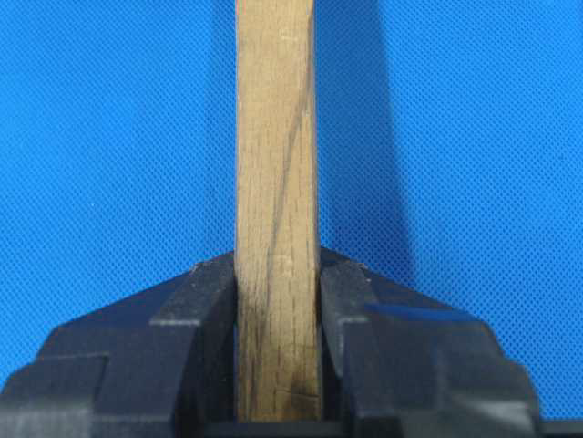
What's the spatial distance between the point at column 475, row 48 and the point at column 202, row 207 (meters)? Just about 0.090 meters.
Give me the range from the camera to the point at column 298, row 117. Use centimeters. The camera is 12.5 centimeters from the point at column 298, row 117.
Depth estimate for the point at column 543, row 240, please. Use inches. Roughly 6.2 inches.
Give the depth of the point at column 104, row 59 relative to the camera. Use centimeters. Maybe 17.2 centimeters.
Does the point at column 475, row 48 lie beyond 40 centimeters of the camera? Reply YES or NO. NO
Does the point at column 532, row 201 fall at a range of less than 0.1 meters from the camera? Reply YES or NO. NO
